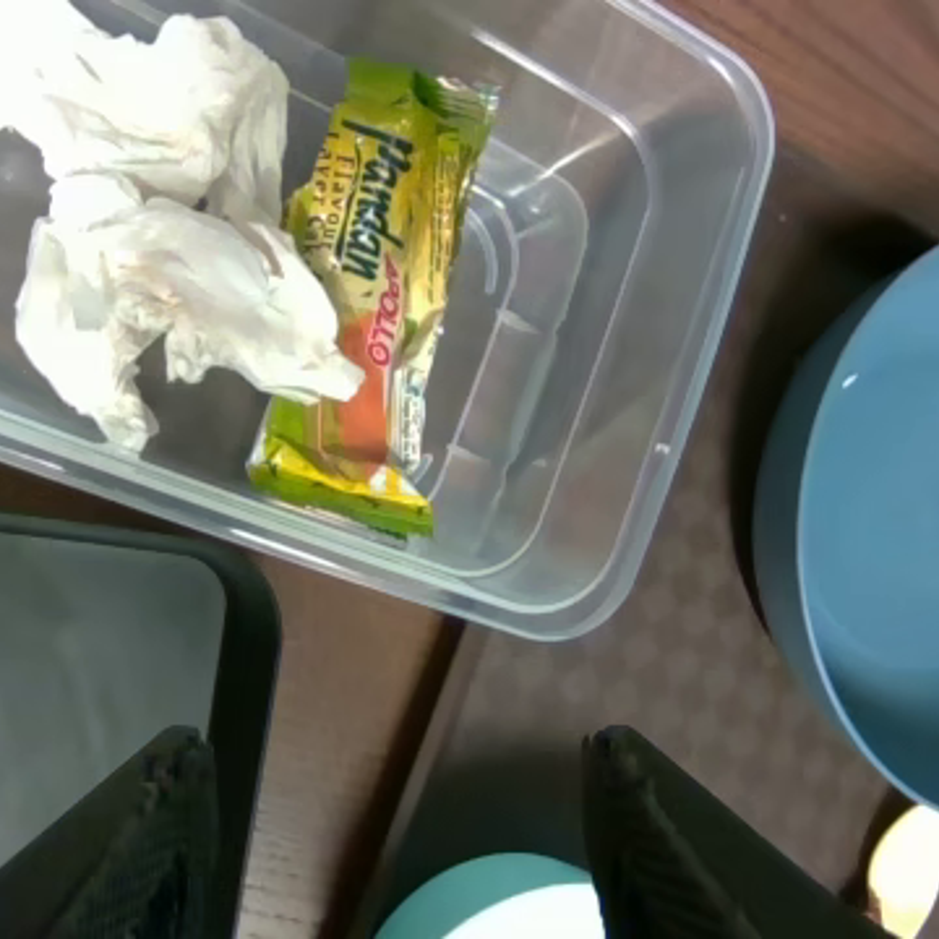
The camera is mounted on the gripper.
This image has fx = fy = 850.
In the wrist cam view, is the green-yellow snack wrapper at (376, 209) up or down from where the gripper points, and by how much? Up by 3.4 cm.
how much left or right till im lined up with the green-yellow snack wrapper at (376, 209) Left by 0.4 cm.
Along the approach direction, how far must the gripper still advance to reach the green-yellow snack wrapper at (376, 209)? Approximately 16.9 cm.
